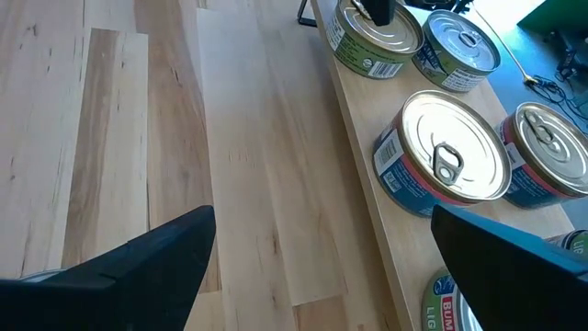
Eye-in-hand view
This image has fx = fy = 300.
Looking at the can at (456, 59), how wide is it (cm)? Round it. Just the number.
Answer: 7
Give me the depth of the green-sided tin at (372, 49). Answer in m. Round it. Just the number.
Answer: 0.25
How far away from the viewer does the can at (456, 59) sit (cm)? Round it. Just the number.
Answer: 27
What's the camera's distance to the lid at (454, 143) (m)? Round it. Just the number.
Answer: 0.20
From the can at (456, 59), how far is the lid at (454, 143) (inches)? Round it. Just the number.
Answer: 5
